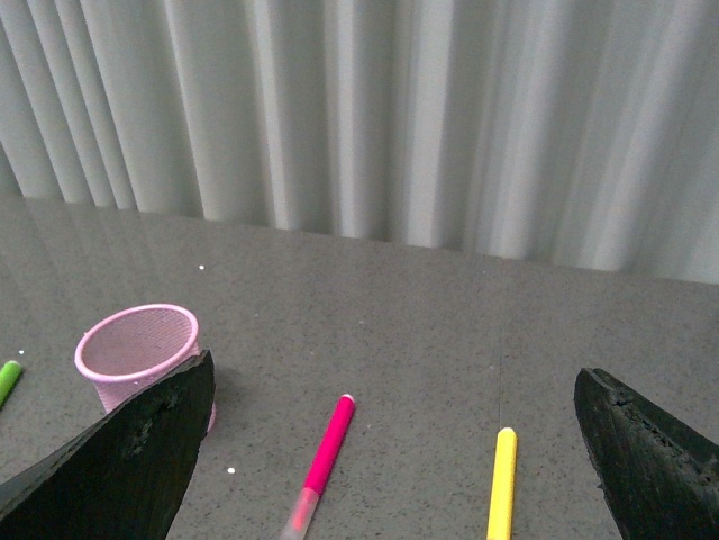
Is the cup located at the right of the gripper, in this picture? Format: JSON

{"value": false}

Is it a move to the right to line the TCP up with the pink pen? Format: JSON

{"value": false}

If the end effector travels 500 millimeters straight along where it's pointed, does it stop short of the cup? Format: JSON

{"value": false}

